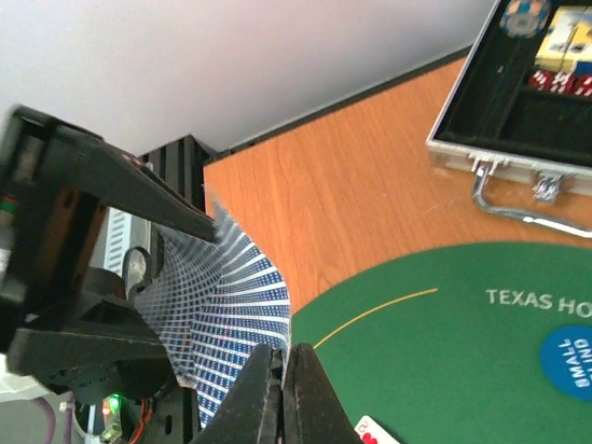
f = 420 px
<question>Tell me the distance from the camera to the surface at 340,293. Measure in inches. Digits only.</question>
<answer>14.9</answer>
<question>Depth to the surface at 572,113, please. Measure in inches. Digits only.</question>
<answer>14.7</answer>
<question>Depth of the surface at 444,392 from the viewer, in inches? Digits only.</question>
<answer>12.2</answer>
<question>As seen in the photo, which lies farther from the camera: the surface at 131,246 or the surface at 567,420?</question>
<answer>surface at 131,246</answer>
